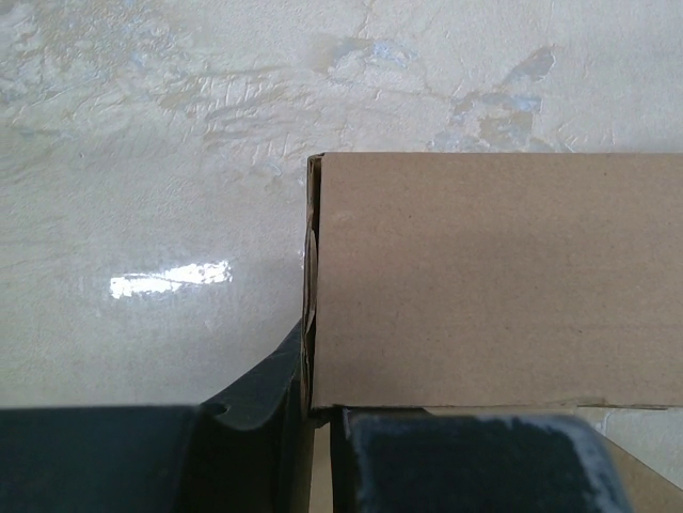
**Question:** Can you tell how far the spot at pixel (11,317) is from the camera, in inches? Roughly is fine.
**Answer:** 7

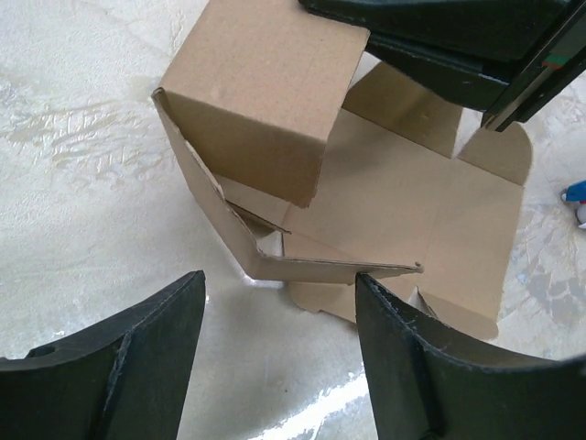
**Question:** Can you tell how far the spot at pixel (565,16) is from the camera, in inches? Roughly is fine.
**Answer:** 4

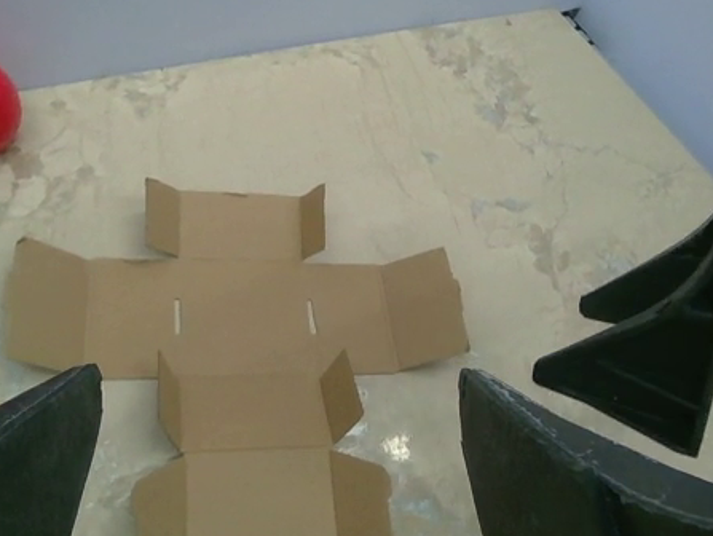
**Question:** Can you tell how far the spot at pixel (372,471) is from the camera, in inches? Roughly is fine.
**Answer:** 18

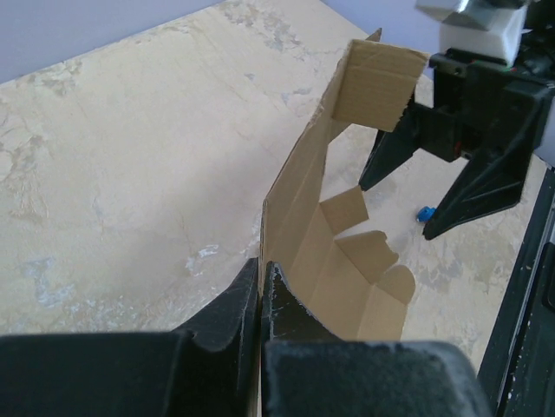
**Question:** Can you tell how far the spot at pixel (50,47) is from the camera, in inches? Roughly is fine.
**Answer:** 18

